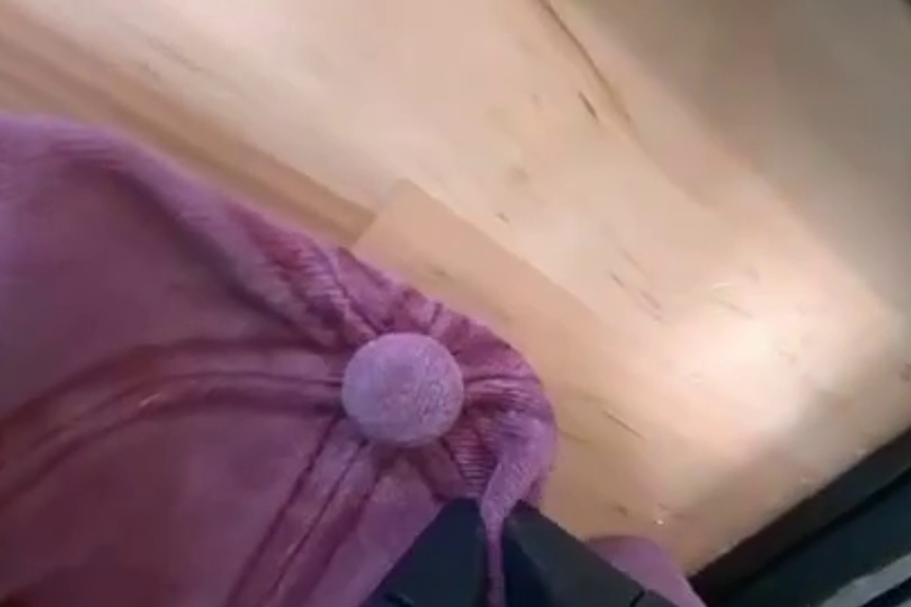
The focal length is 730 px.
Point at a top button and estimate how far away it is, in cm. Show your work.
Position in the image: (403, 383)
Opposite edges: (343, 390), (464, 390)
Span in the image = 464 - 343 = 121 px
Real span ≈ 2.0 cm
Distance from the camera = focal length × real span / span in the image = 730 × 2.0 / 121 = 12.1 cm
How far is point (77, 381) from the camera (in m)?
0.12
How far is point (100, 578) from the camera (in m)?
0.13
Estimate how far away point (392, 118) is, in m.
0.10
